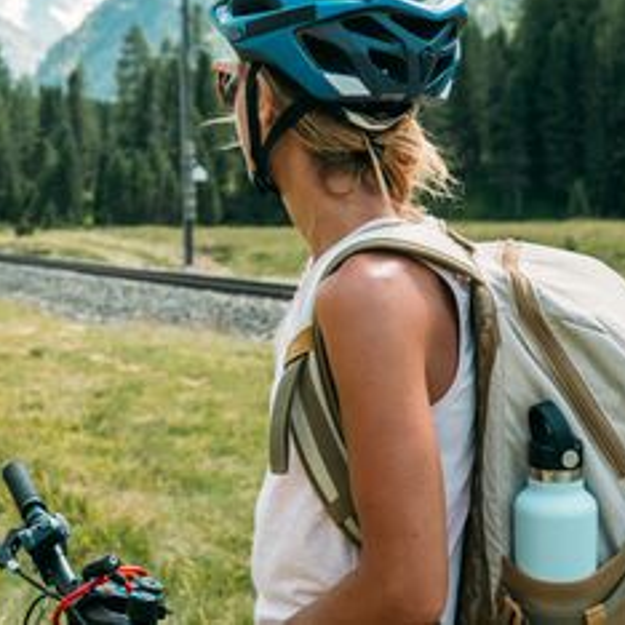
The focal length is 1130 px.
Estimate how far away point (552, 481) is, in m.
1.798
